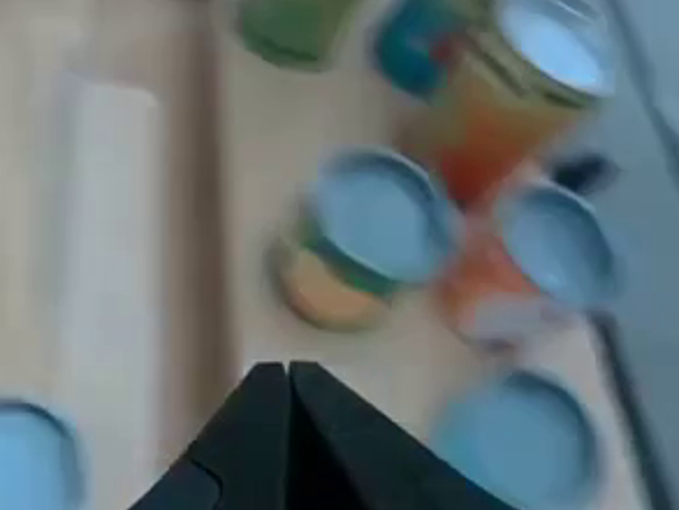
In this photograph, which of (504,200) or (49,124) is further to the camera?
(49,124)

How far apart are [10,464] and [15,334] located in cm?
6.0

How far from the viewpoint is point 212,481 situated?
6.9cm

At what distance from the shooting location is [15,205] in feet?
1.187

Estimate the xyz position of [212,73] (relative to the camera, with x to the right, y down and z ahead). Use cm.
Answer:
(-7.1, -9.9, 41.2)

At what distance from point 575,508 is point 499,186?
0.165 meters

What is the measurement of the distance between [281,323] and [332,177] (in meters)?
0.069

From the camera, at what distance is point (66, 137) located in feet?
1.297

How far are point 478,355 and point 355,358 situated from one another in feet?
0.220

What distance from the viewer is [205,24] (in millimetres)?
485

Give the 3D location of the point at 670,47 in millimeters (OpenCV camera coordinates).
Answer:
(996, -634, 2522)

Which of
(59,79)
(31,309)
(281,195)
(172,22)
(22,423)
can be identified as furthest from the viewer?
(172,22)

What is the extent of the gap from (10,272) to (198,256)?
97mm

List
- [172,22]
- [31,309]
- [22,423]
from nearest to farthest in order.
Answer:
[22,423]
[31,309]
[172,22]

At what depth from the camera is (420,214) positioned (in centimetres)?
34.0

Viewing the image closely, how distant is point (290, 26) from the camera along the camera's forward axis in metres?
0.417

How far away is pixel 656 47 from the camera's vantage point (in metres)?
2.489

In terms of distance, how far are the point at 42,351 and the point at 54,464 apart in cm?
5.3

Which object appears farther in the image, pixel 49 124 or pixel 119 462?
pixel 49 124

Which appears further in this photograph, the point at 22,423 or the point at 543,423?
the point at 543,423

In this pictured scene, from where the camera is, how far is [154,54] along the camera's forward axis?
45.3 cm

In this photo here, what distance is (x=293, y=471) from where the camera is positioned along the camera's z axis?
0.087m

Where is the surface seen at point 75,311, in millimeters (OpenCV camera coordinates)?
(-126, 27, 348)
